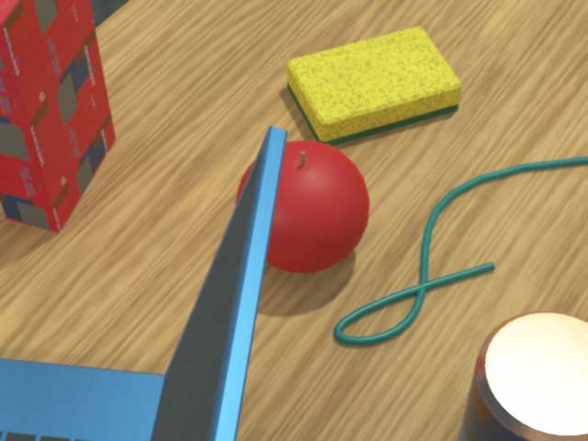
> How far back from the lens is the sponge at pixel [372, 86]?
74.0 centimeters
> Taking depth into account, what's the distance between the sponge at pixel [372, 86] and the surface at [16, 195]?
25.2 centimeters
> Relative to the camera, is the surface at [353, 130] farther off than the surface at [295, 231]? (yes/no)
yes
> What distance separates the surface at [16, 195] from the camera?
67.2 centimeters
> quick q: the surface at [401, 65] farther from cam than the surface at [285, 260]? (yes/no)
yes
> Distance of the surface at [295, 231] relative to the surface at [285, 260]?
2.4 centimeters
> I'd like the distance from the camera to the surface at [432, 89].
73.8 centimeters
> The surface at [66, 241] — depth?
68.7 centimeters
